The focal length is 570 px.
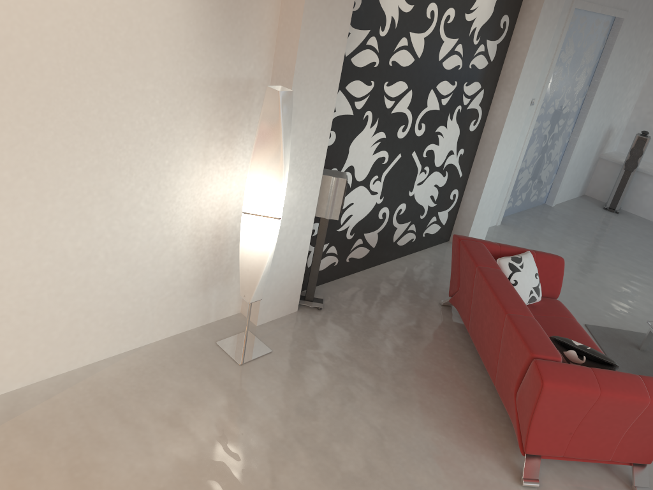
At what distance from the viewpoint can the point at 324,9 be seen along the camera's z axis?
3.28 meters

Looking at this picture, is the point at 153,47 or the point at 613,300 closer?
the point at 153,47

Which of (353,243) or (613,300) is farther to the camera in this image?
(613,300)

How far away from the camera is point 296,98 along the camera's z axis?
344 cm

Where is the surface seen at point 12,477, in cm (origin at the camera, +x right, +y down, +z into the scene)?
(-150, 111, 270)

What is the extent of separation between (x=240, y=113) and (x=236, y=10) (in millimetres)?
590

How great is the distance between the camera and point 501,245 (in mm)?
4463

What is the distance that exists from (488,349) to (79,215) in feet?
8.78

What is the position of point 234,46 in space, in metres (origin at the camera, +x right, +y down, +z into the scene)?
(-0.52, -1.13, 3.21)

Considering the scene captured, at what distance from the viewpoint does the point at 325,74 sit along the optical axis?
139 inches

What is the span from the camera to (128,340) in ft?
11.9

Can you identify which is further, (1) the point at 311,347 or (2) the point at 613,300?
(2) the point at 613,300

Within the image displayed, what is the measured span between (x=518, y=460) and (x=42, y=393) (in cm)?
281

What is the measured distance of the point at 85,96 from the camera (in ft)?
9.02

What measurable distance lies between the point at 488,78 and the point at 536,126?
1700 millimetres

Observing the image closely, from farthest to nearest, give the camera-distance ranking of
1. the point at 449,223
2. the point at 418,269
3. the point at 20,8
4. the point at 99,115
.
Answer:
the point at 449,223, the point at 418,269, the point at 99,115, the point at 20,8

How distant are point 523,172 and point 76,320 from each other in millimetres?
5510

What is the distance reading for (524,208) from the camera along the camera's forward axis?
748cm

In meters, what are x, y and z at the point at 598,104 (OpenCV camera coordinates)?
(3.58, -1.85, 7.43)

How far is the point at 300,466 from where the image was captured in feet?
10.1

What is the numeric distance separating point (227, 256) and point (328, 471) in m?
1.58

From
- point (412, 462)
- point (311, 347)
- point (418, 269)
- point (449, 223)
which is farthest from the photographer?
point (449, 223)

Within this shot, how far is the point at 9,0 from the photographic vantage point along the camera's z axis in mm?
2360
